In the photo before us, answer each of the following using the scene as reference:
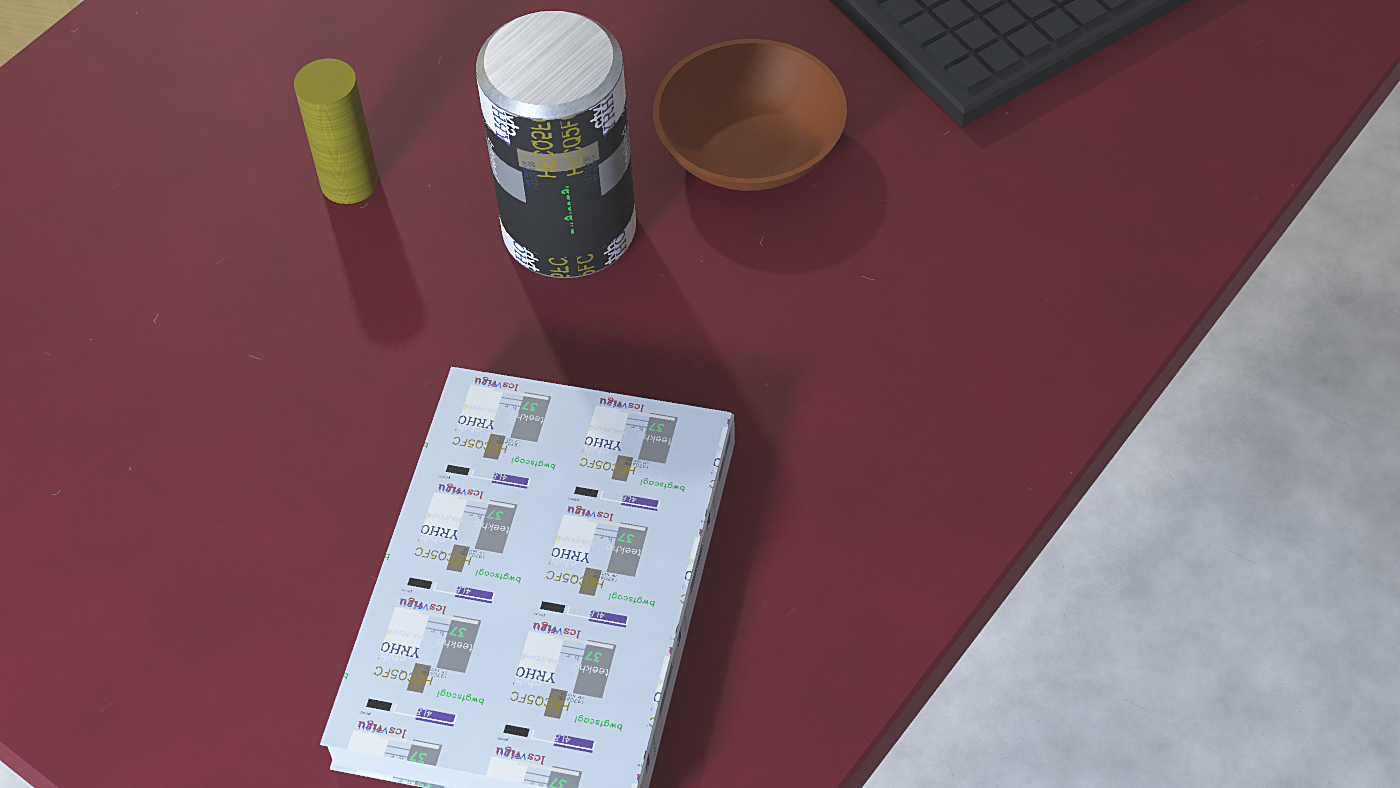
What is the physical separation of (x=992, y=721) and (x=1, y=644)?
967 millimetres

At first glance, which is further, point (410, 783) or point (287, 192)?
point (287, 192)

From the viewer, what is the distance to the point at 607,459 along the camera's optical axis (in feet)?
3.120

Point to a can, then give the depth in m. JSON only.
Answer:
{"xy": [558, 142], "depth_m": 0.956}

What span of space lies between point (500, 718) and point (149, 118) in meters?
0.412

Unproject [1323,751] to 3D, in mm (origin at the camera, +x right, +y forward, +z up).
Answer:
(494, 1699, -283)

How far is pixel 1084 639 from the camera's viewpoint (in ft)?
5.781

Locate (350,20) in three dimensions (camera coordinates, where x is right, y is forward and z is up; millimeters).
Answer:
(-187, 1146, 200)

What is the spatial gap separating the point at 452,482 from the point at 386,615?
0.231ft

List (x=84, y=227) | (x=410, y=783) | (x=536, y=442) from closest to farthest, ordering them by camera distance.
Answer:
(x=410, y=783)
(x=536, y=442)
(x=84, y=227)

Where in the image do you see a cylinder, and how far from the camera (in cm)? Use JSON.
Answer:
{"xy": [336, 130], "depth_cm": 102.8}

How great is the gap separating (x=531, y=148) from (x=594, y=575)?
19.5 cm

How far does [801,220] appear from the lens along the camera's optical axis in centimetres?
105.8

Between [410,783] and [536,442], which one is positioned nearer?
[410,783]

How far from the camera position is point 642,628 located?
0.902m

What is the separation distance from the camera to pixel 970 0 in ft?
3.666

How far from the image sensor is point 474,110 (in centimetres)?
110.6

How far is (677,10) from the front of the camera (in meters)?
1.143

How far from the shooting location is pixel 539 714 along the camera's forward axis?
34.66 inches
